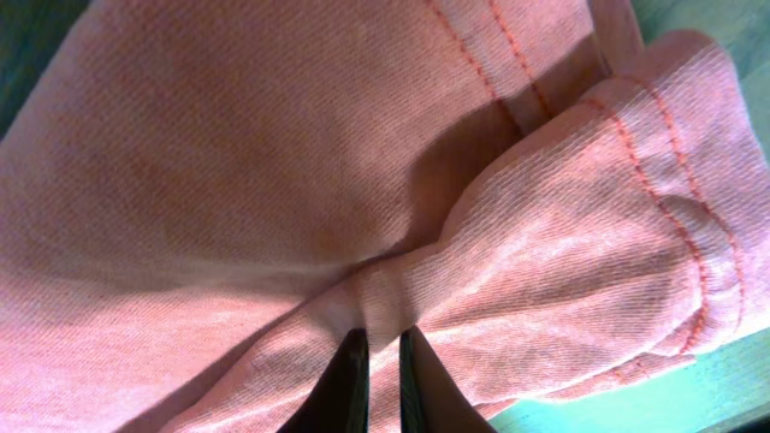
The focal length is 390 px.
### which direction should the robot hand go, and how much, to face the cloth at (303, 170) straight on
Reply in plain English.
The alignment correction needed for the cloth at (303, 170) in the gripper frame is 1.5 cm to the left and 4.7 cm up.

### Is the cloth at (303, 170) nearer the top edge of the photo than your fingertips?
Yes.

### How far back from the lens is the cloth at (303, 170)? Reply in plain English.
The camera's distance to the cloth at (303, 170) comes out to 7.6 cm.

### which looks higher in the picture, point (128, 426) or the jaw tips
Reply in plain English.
The jaw tips are higher in the picture.

